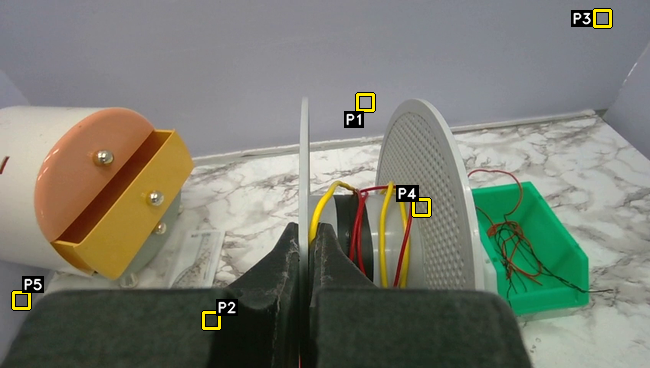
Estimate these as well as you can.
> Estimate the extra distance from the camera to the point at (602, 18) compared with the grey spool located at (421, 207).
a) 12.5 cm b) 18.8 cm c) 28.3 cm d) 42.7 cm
d
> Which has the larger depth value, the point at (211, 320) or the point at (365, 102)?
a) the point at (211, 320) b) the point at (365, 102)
b
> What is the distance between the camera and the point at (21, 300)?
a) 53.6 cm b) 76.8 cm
a
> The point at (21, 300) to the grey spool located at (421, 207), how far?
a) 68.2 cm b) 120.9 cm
a
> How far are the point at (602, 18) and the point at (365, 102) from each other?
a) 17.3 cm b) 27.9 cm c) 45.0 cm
c
